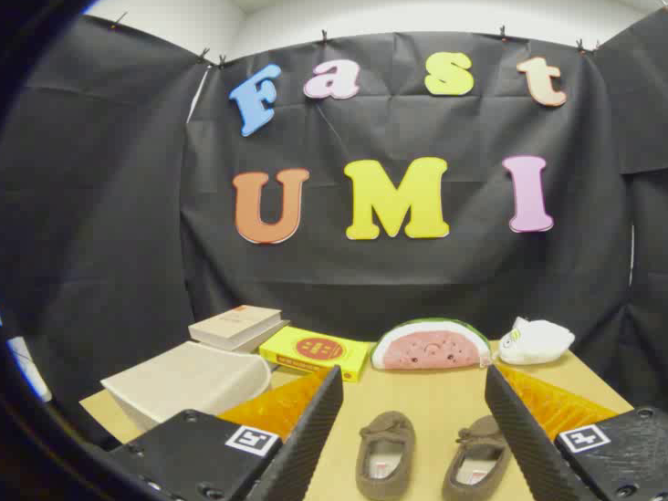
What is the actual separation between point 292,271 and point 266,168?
19.10 inches

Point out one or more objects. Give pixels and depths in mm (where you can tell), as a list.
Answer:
- plush [535,340]: 551 mm
- table [424,396]: 553 mm
- watermelon toy [430,347]: 651 mm
- flat box [314,351]: 724 mm
- pale storage box [191,380]

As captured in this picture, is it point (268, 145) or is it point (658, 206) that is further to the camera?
point (268, 145)

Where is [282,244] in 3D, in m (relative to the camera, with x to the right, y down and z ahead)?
(-0.201, -0.026, 1.124)

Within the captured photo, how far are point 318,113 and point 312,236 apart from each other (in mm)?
567

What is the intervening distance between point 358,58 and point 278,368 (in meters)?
1.35

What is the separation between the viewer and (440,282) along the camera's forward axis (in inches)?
37.43

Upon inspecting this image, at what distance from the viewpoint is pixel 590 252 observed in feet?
2.49

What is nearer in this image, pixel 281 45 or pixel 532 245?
pixel 532 245

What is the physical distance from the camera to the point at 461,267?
3.046 feet

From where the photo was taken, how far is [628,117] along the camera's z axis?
1.841 feet

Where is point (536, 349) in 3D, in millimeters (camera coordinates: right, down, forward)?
(458, 285, 542)

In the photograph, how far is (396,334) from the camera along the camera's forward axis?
0.70m

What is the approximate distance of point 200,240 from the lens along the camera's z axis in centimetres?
119.7

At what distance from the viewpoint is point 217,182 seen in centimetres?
122.7

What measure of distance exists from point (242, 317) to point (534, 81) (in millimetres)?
1455

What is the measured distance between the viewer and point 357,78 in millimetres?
1023

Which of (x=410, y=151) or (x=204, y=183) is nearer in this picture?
(x=410, y=151)
